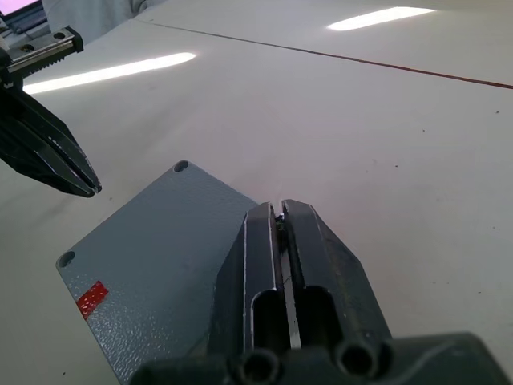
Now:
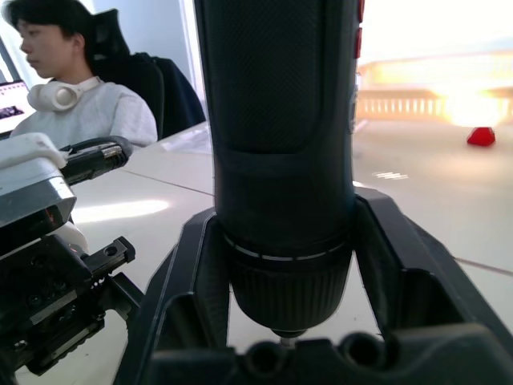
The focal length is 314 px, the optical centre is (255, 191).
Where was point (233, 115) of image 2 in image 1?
moved
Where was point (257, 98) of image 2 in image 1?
moved
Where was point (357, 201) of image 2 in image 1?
on the gripper
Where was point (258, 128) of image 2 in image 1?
moved
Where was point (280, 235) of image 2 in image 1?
moved
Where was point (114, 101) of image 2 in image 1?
out of view
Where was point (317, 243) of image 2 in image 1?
moved
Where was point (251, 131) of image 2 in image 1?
moved
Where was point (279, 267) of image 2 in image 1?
moved
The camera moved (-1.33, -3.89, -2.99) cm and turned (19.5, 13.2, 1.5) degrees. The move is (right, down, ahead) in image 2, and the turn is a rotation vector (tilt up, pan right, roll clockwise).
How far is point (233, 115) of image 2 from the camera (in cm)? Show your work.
Same point in image 1: it moved, so can't triangulate
Depth by eye ≈ 6.7 cm
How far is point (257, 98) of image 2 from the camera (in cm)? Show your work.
Same point in image 1: it moved, so can't triangulate
Depth by eye ≈ 6.3 cm
